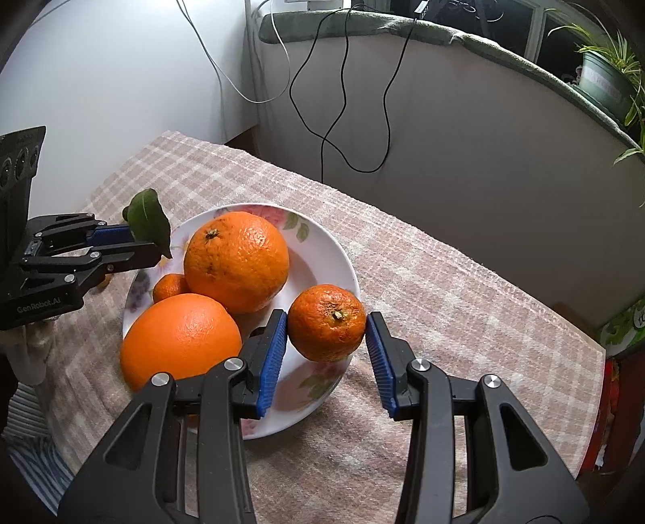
From the camera's view, which of the two is not the rightmost: the brownish fruit at column 325, row 323 or the leaf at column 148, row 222?
A. the brownish fruit
B. the leaf
Answer: B
Would swinging the camera left bring the leaf closer to the middle of the image?
A. yes
B. no
Answer: A
Once the picture is rotated 180 degrees, which would have the smaller top-origin y pixel value, the leaf or the brownish fruit at column 325, row 323?
A. the leaf
B. the brownish fruit
Answer: B
